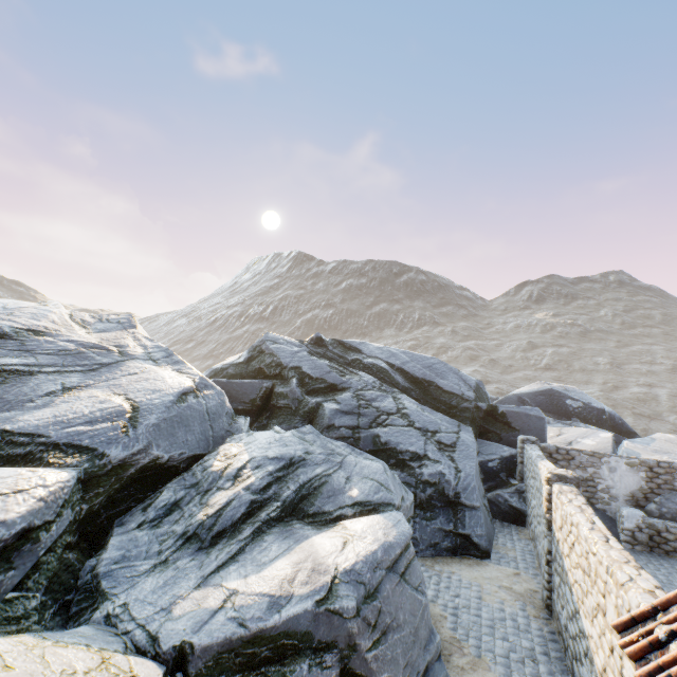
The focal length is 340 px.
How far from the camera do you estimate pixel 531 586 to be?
29.6 ft

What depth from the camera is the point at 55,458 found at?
6227mm

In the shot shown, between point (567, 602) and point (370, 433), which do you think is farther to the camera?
point (370, 433)

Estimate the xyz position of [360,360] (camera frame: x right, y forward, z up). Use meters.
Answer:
(1.11, 17.36, -1.11)

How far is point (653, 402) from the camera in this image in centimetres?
4178

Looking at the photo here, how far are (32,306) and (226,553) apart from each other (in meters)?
11.9

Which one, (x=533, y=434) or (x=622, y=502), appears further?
(x=533, y=434)

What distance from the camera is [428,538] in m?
10.4

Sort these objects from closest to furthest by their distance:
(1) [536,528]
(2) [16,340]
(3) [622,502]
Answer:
(2) [16,340]
(1) [536,528]
(3) [622,502]

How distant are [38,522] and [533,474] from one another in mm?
12894

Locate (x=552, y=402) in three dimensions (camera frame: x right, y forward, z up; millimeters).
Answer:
(13863, 21906, -4142)

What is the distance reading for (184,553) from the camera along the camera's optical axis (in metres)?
6.29

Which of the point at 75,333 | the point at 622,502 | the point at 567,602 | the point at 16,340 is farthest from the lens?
the point at 622,502

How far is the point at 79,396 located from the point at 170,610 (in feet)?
18.8

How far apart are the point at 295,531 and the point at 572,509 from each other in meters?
5.47

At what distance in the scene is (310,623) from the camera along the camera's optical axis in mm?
4797

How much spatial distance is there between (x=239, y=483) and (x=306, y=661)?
381cm

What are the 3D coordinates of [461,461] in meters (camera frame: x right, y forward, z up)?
(4.29, 11.80, -4.29)

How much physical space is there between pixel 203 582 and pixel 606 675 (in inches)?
235

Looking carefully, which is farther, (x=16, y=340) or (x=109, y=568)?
(x=16, y=340)

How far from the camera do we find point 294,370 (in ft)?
49.9

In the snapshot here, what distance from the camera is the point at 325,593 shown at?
505 cm

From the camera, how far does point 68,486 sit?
17.8ft
